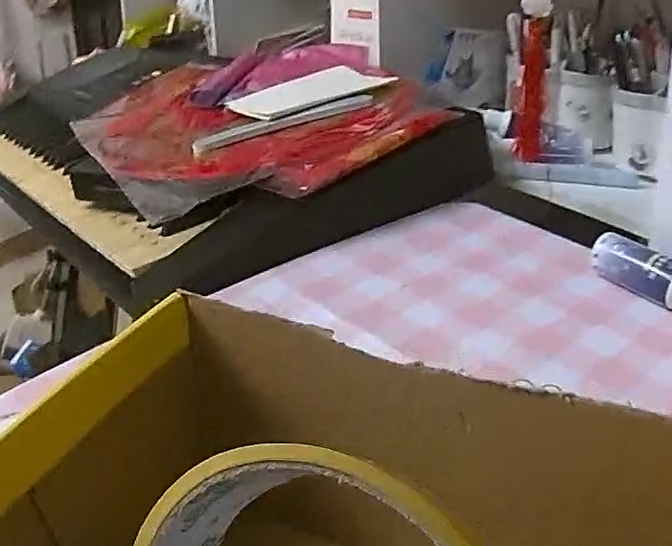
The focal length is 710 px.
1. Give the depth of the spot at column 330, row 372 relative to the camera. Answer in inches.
approx. 10.2 inches
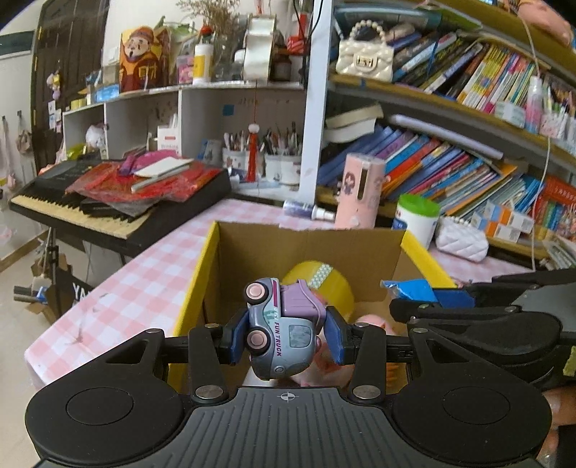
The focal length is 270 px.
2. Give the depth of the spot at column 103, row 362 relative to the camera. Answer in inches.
approx. 2.5 inches
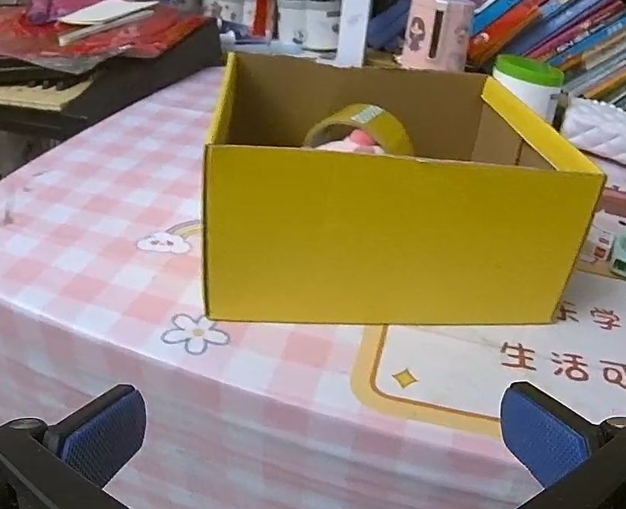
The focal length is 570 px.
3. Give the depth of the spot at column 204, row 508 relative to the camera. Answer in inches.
approx. 14.9 inches
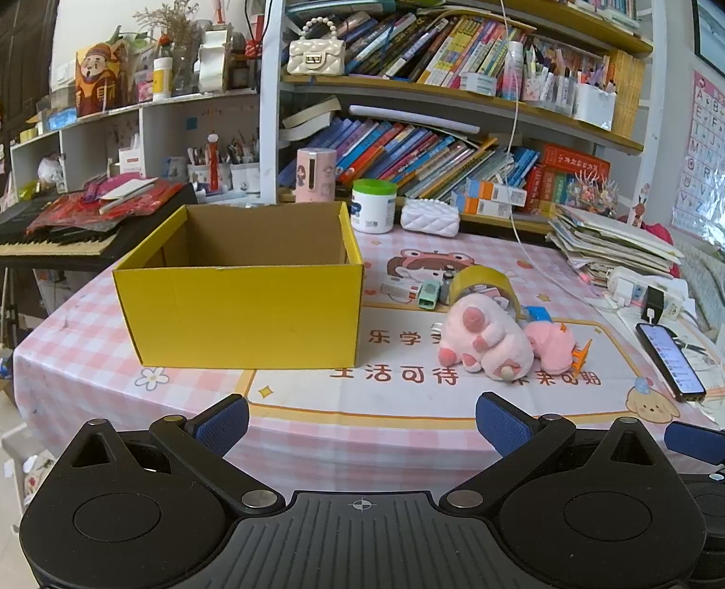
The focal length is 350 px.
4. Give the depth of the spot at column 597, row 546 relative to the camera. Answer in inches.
approx. 1.5 inches
